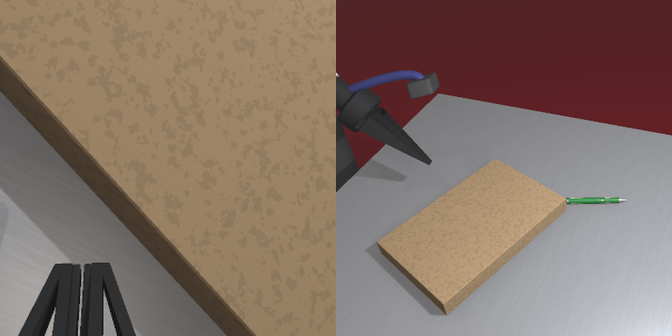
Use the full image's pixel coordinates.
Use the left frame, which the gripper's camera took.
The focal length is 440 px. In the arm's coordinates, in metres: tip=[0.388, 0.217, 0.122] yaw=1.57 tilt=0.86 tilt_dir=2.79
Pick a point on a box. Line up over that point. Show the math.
Box: at (199, 112)
Going straight down, the gripper lands at: (30, 252)
Offset right in the picture ≈ 0.063 m
Offset up in the picture ≈ 0.054 m
Picture right, in the arm's axes = (cos(yaw), sin(yaw)) = (cos(1.57), sin(1.57)) = (0.001, 1.000)
Picture up, in the arm's axes = (-sin(yaw), cos(yaw)) = (-1.000, 0.001)
Move = offset right * picture right + offset up * picture up = 0.063 * (0.001, 1.000) + 0.054 * (-1.000, 0.001) = (-0.054, 0.063) m
Target = tip + move = (0.388, 0.217) + (-0.054, 0.063) = (0.334, 0.280) m
Distance to move = sqrt((-0.054)^2 + 0.063^2) = 0.083 m
Lined up before moving (within 0.02 m)? 0.083 >= 0.02, so no
